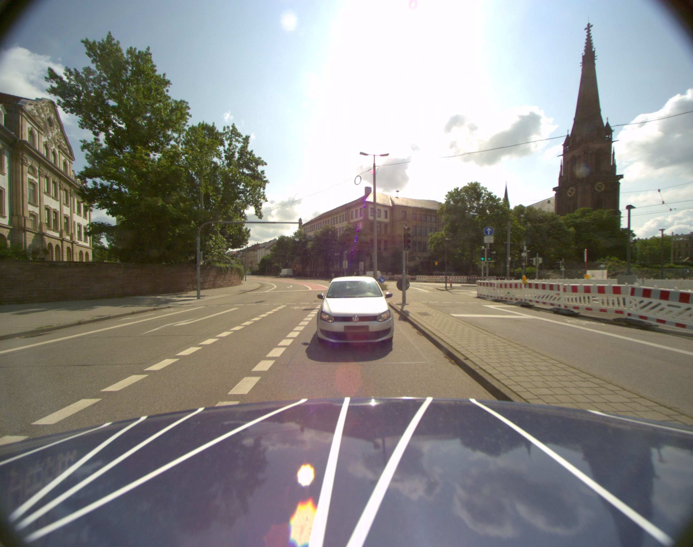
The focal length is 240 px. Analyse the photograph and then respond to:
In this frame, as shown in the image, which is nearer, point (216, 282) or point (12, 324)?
point (12, 324)

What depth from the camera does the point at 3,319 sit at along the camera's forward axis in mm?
8996

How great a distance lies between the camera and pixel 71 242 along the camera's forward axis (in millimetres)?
36290

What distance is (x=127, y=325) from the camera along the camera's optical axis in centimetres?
865

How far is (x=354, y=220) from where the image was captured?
6587 cm

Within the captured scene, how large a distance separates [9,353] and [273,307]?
311 inches

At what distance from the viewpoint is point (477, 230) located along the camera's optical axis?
155 feet

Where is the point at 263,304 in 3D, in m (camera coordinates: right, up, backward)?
(-4.71, -1.59, -13.62)

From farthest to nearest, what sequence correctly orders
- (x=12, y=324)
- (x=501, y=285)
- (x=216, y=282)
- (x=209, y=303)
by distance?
(x=216, y=282), (x=209, y=303), (x=501, y=285), (x=12, y=324)

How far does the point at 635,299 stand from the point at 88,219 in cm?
6924

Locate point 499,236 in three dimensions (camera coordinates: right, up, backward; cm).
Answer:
(2973, 770, -4766)

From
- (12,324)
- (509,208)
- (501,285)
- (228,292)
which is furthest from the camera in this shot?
(509,208)

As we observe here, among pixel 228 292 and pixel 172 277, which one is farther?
pixel 228 292

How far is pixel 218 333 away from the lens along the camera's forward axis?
7.05 m

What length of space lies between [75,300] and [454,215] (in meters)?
53.6

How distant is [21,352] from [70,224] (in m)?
47.0

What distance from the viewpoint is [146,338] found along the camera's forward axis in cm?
672

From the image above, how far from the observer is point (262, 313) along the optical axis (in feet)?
34.6

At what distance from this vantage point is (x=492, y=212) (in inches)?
1973

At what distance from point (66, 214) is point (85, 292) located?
34111 millimetres

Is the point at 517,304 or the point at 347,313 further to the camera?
the point at 517,304

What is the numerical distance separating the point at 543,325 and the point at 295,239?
74608 millimetres

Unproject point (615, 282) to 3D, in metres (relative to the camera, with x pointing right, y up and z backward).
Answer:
(13.54, -0.34, -12.32)
